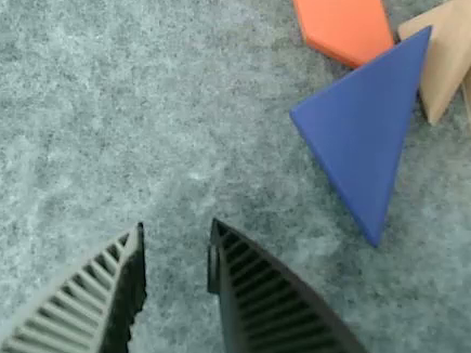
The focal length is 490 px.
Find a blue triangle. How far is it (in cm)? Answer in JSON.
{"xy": [352, 123], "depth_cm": 14.4}
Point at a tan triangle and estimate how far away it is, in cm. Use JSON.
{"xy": [463, 23], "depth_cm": 14.4}
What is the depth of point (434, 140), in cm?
15.5
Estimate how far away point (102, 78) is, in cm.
16.4
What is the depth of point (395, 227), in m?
0.149
